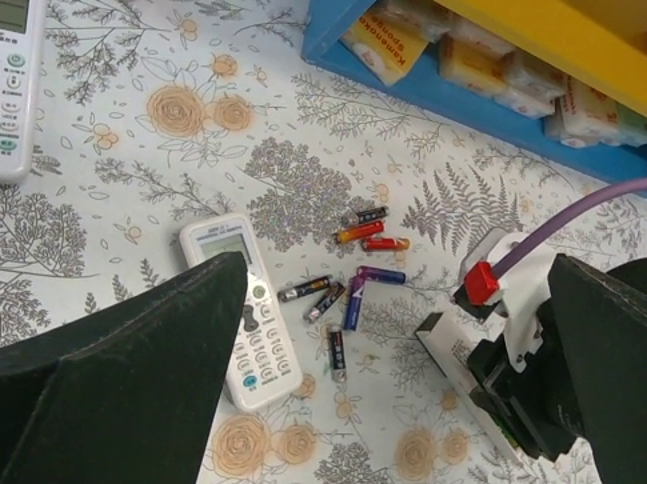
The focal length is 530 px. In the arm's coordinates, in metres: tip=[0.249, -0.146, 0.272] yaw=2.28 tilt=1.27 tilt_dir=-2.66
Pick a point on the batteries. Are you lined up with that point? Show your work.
Batteries: at (332, 296)
Where the gripper would land if it went straight down: (171, 327)
Gap right in the picture ≈ 0.112 m
Gap up in the picture ≈ 0.029 m
Picture right, in the arm's axes = (cos(yaw), sin(yaw)) = (cos(2.28), sin(2.28)) = (-0.651, 0.759)
Picture up, in the arm's axes = (-sin(yaw), cos(yaw)) = (-0.759, -0.651)
Move = gap right × picture right + gap up × picture up = 0.112 × (-0.651, 0.759) + 0.029 × (-0.759, -0.651) = (-0.095, 0.066) m
Target = tip + move = (0.249, -0.146) + (-0.095, 0.066) = (0.154, -0.080) m
Distance to move = √((-0.095)² + 0.066²) = 0.116 m
Lined up (within 0.02 m)? 0.116 ≥ 0.02, so no
